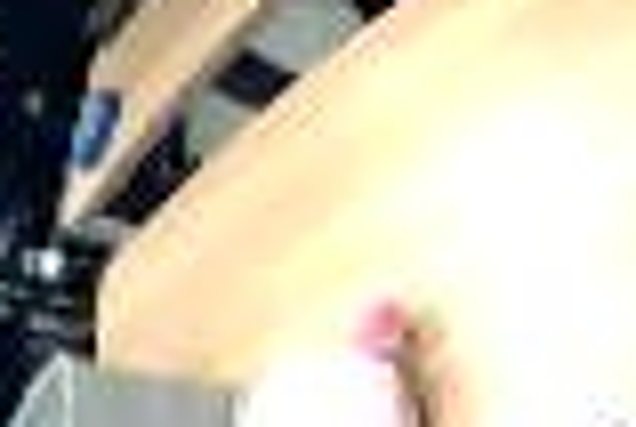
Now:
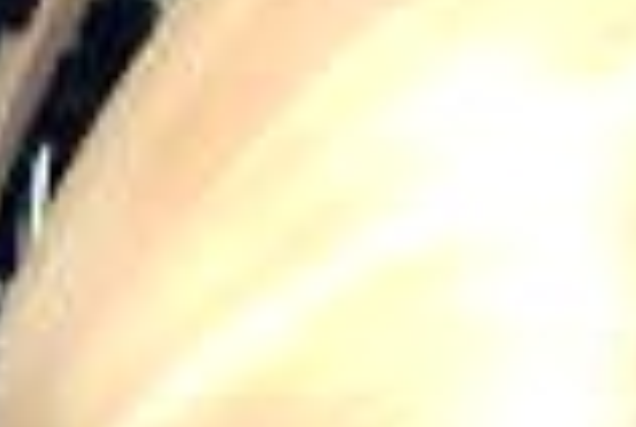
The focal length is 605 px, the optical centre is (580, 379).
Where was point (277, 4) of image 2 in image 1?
out of view
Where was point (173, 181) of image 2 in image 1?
[468, 96]
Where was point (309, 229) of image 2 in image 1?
out of view
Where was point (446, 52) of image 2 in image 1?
out of view
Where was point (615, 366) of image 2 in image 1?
out of view
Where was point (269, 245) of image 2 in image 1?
[596, 132]
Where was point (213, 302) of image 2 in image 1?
[531, 169]
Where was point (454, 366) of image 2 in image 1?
out of view
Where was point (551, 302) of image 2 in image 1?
out of view
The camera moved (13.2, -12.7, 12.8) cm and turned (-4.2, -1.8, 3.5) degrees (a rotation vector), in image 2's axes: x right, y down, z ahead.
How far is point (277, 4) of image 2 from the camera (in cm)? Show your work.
Same point in image 1: out of view, so can't triangulate
Depth ≈ 23.1 cm
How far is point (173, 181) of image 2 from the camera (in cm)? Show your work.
Same point in image 1: (468, 96)
Lens distortion: too large to triangulate
Depth ≈ 27.3 cm
